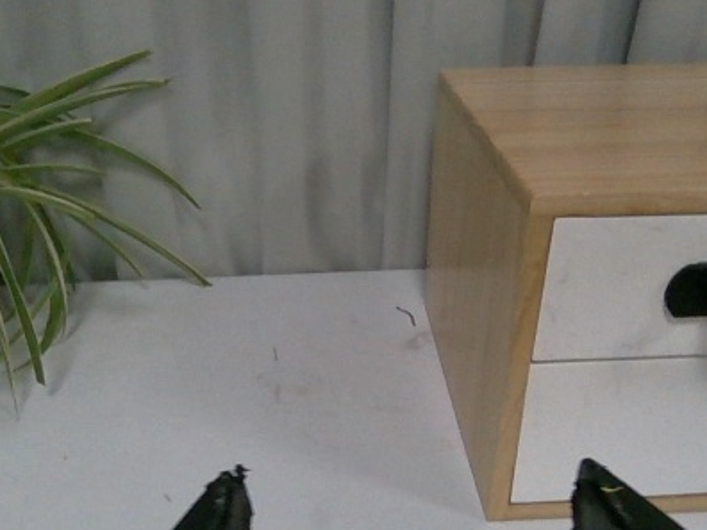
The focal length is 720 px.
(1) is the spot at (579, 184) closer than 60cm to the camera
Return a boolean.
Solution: true
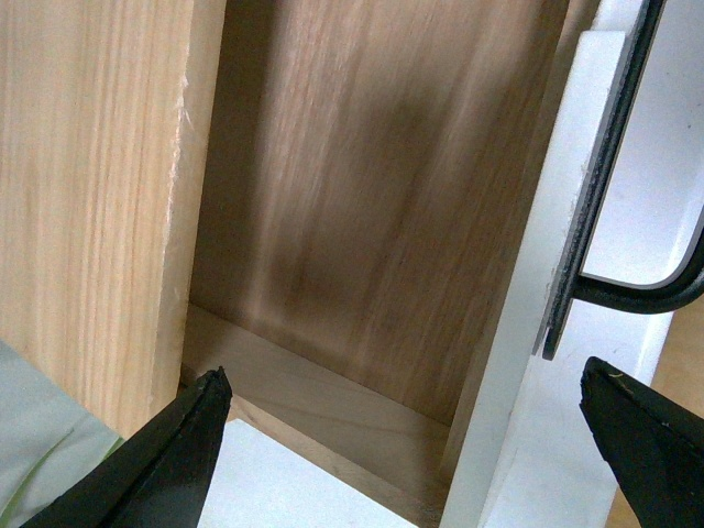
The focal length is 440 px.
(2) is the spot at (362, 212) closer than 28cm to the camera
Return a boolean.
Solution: true
